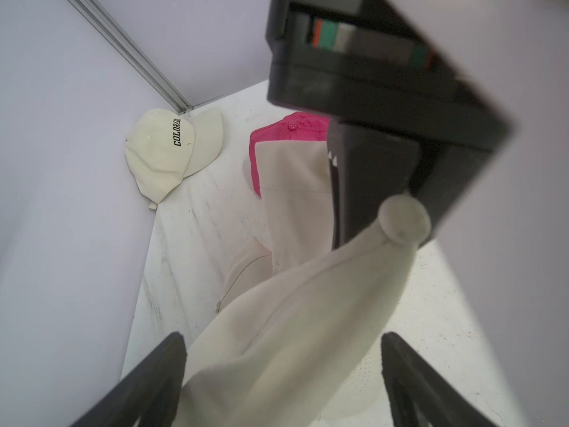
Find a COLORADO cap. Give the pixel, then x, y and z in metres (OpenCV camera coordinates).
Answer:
[164,152], at (-0.270, -0.129, 0.538)

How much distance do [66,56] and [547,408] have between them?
0.844m

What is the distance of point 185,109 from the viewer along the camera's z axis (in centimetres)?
71.7

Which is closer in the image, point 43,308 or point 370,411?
point 370,411

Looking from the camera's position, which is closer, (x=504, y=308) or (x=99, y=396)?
(x=504, y=308)

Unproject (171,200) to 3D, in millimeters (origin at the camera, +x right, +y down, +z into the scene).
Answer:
(-260, -28, 556)

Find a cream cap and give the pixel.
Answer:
[293, 333]

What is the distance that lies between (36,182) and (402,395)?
0.548 metres

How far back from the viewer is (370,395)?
0.937ft

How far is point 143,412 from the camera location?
0.069m

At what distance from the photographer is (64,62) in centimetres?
45.5

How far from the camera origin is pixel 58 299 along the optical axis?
391mm

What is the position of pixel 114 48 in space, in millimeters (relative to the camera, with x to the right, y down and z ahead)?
(-400, -364, 560)

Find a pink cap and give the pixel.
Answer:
[282, 132]

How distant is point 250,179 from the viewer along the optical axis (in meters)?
0.488

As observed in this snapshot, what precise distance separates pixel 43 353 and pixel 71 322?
4.8 centimetres

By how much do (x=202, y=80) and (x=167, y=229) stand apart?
40.6 cm

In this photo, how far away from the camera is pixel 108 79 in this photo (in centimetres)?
53.4

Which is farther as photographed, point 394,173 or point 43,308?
point 43,308

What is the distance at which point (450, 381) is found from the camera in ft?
0.863
